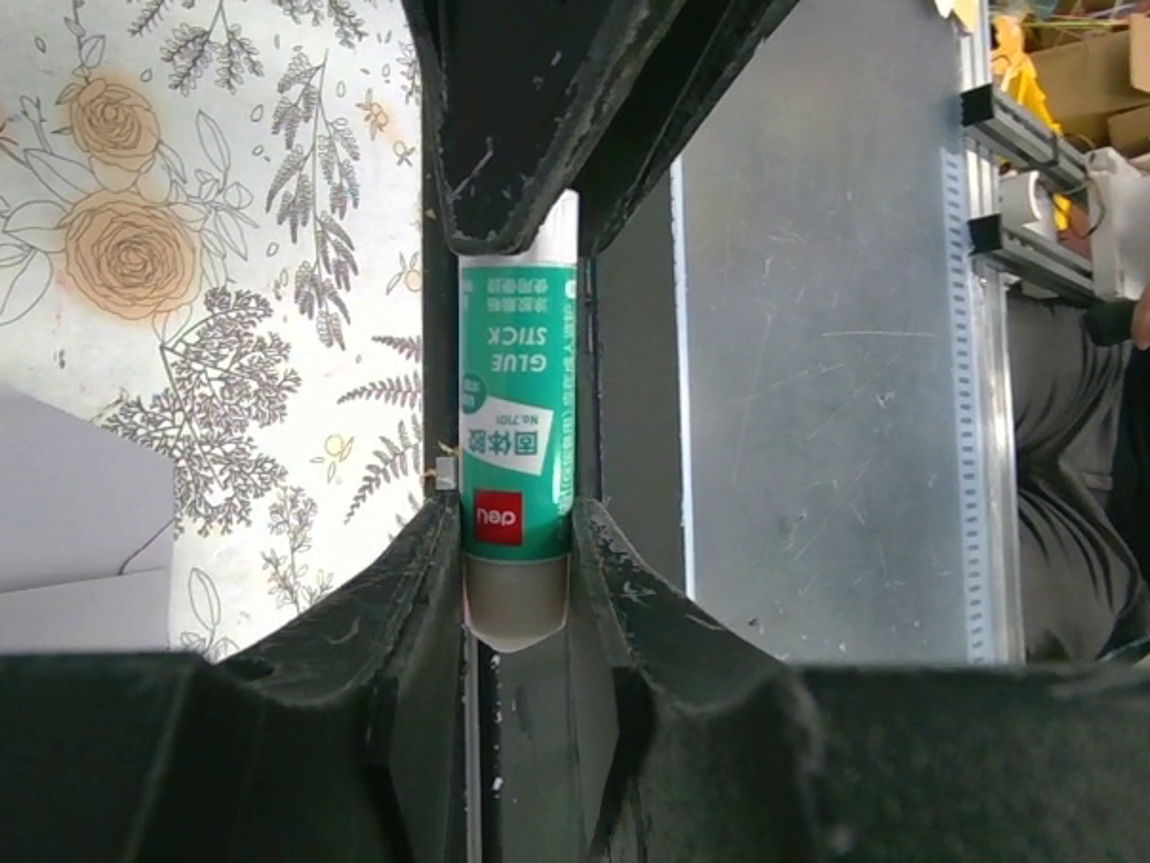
**Tell me how wide the glue stick at pixel column 515, row 425 is. I need it in cm. Number only.**
1.8

**How long is the glue stick at pixel column 515, row 425, as best you can tell in cm? Number only.**
5.9

